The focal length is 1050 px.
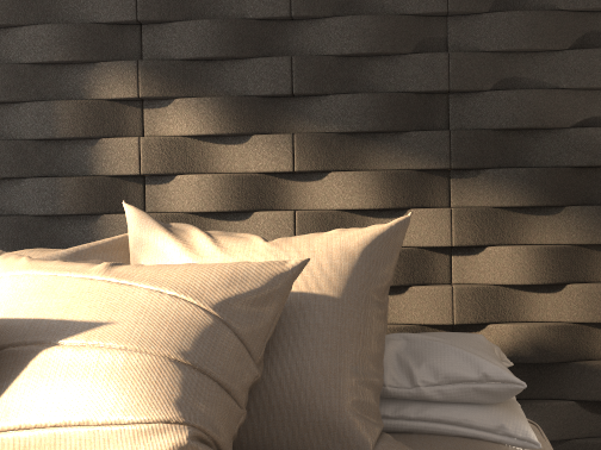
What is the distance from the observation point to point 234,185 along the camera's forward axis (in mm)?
2706

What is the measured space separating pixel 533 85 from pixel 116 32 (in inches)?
43.0

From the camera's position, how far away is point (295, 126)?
8.96 ft

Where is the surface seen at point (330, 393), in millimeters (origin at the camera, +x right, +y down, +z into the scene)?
(57, 317, 1976)

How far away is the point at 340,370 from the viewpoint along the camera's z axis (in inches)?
78.8

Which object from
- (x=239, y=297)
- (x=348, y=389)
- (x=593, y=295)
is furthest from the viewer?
(x=593, y=295)

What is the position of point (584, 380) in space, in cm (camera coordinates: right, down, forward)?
(72, 40, 265)

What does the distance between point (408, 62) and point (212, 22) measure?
0.51 m

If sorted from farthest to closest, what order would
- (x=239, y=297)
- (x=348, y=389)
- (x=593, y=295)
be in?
1. (x=593, y=295)
2. (x=348, y=389)
3. (x=239, y=297)

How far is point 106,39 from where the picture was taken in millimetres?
2746

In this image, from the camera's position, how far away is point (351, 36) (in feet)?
8.77

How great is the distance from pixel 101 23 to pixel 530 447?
152 centimetres

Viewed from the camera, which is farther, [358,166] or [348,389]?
[358,166]

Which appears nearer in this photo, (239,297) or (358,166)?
(239,297)

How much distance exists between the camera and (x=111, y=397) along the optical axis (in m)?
1.69

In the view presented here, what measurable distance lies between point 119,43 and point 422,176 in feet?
2.84

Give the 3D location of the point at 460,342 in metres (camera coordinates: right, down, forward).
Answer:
(0.36, 0.26, 2.34)

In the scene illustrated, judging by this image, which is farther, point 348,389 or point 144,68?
point 144,68

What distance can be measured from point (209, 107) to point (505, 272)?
2.84ft

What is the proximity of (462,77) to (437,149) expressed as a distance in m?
0.19

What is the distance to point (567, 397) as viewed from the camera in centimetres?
267

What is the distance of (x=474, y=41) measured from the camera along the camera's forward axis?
268cm

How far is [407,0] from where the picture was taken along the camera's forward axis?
2677mm
